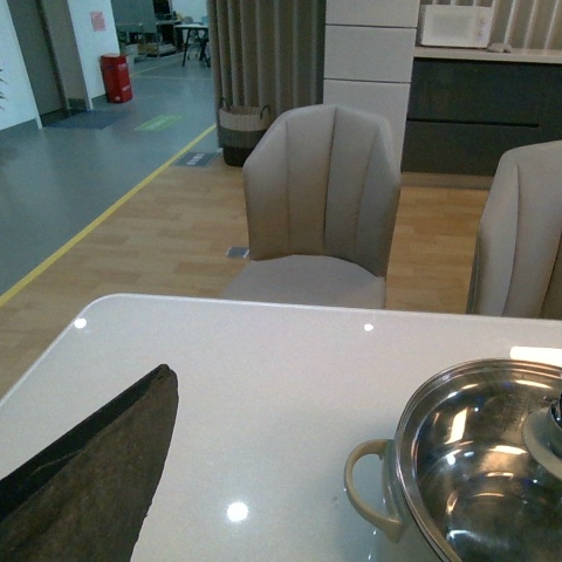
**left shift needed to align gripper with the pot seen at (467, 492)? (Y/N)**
N

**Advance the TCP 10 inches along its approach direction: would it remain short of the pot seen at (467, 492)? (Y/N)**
N

